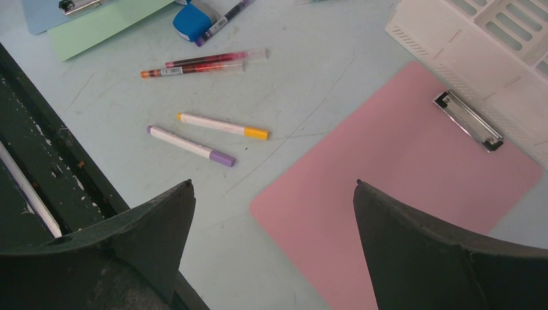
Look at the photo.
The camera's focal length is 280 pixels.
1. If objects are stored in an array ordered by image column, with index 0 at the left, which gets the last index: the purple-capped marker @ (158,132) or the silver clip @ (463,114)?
The silver clip.
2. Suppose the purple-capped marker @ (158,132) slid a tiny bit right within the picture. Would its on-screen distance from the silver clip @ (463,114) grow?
No.
